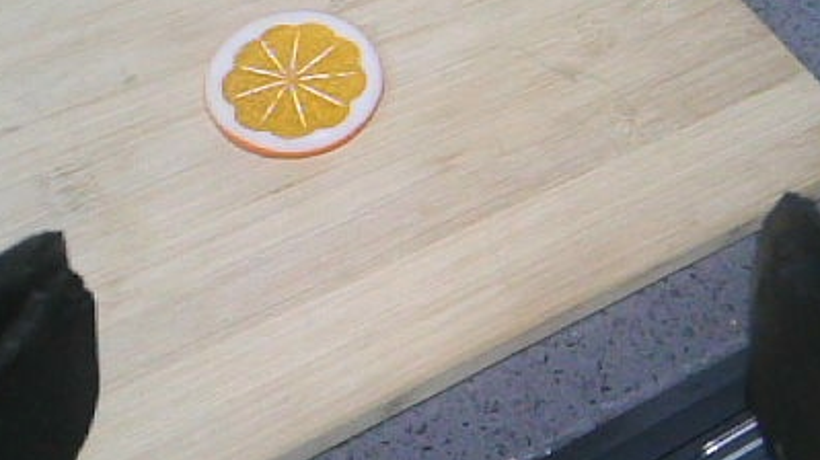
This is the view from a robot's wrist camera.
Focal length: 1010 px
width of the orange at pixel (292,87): 2.2 inches
